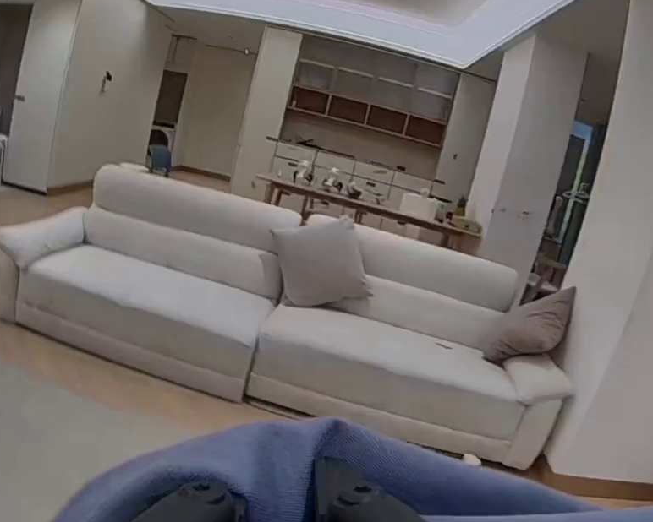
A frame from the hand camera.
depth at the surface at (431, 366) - 77 in
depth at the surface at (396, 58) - 192 in
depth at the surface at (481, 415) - 73 in
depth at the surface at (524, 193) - 139 in
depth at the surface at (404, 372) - 74 in
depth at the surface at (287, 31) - 193 in
